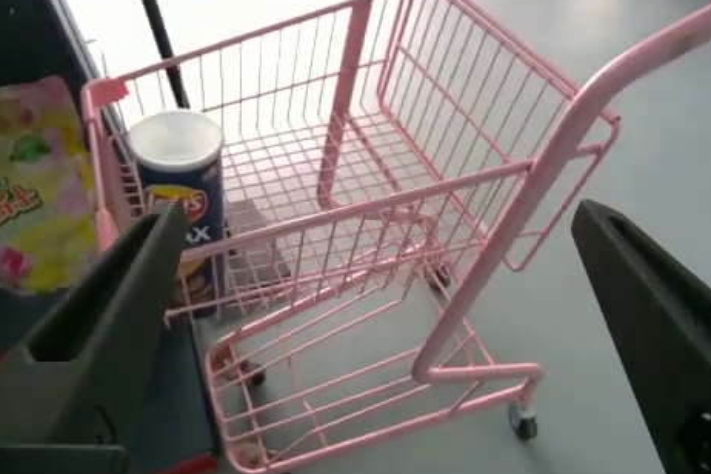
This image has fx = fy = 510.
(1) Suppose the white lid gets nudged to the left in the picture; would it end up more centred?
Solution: No
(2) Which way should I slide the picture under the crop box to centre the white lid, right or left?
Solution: Right
